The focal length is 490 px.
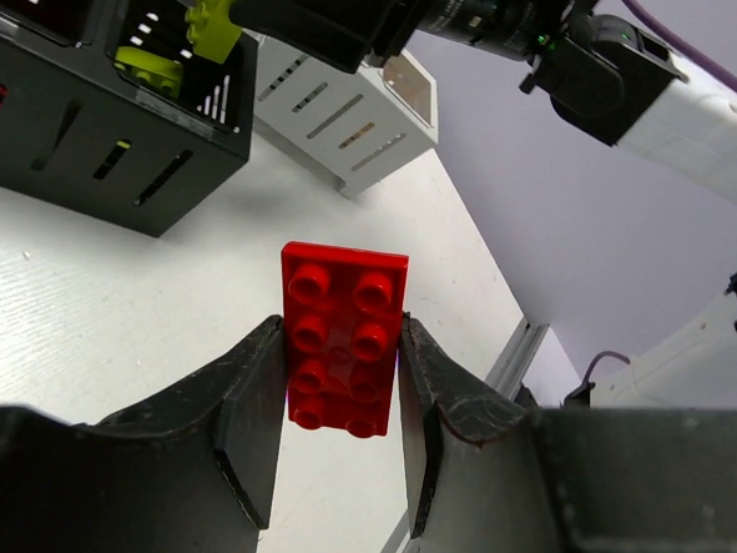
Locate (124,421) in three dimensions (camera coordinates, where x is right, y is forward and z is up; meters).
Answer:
(-0.035, 0.069, -0.021)

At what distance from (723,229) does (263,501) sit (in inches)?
30.94

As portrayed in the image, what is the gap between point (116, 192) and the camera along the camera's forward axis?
0.323 metres

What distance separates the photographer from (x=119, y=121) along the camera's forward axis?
26.4 cm

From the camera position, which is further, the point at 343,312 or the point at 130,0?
the point at 130,0

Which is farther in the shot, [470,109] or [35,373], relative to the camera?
[470,109]

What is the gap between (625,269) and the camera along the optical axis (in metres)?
0.768

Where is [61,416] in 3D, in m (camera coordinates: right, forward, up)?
(-0.187, 0.294, -0.085)

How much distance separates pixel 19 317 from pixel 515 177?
2.299ft

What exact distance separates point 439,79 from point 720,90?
52.9 centimetres

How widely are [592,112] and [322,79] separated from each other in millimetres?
238

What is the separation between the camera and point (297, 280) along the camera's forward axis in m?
0.121

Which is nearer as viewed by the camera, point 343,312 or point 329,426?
point 343,312

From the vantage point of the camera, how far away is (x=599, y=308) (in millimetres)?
811

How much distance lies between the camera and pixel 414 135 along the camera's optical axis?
0.492 m

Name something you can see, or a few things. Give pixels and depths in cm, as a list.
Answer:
- white bin (346, 116): 47.6 cm
- lime-green brick (223, 6): 27.0 cm
- black bin (71, 142): 27.7 cm
- flat red lego plate (343, 332): 13.2 cm

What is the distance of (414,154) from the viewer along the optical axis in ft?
1.683

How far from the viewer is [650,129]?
0.325m
